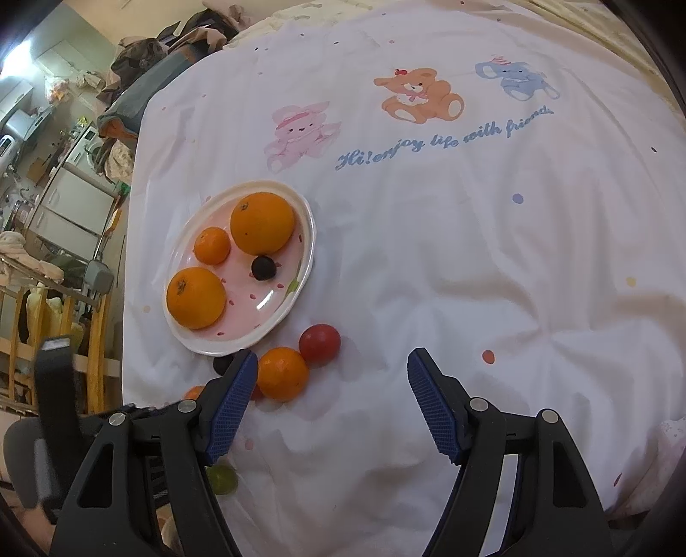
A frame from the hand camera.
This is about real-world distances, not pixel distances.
distance between point x=191, y=222 and point x=491, y=375	13.8 inches
depth at point x=462, y=417	2.7 inches
point x=289, y=339-to-point x=191, y=222 depth gap	2.9 inches
which nearer point x=491, y=375 vs point x=370, y=94	Point x=491, y=375
point x=529, y=205 depth from viewpoint	6.7 inches
depth reading for point x=417, y=410	6.1 inches
line length point x=289, y=339 to point x=462, y=417	6.8 inches
